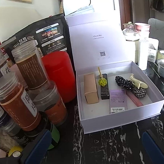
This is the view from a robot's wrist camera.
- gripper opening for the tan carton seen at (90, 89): 37mm.
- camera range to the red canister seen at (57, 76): 292mm.
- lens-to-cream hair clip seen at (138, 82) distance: 324mm.
